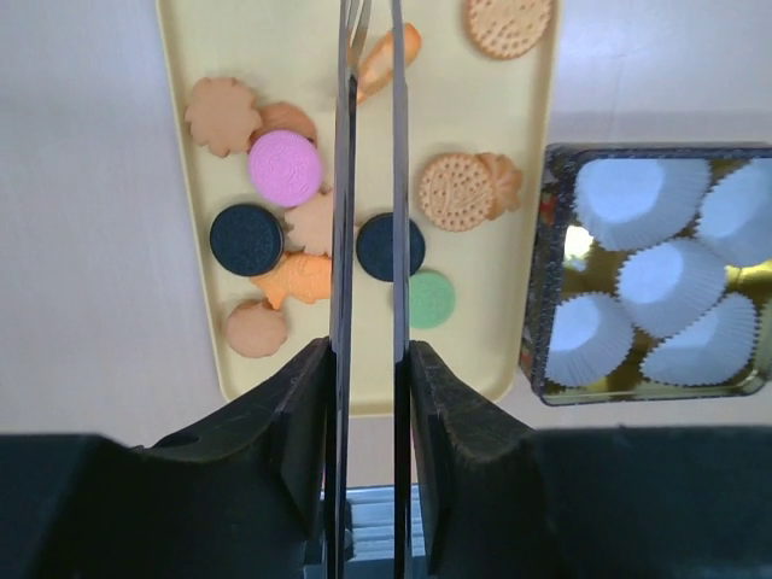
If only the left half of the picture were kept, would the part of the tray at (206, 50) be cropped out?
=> No.
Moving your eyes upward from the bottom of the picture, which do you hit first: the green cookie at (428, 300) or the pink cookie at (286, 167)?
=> The green cookie.
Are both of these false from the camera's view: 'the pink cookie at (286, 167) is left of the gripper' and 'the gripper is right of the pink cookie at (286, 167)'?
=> No.
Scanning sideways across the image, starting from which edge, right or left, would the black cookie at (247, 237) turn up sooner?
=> Left.
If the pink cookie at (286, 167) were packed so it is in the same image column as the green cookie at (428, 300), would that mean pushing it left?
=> No.
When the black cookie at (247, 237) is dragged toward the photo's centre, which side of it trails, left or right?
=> Left.
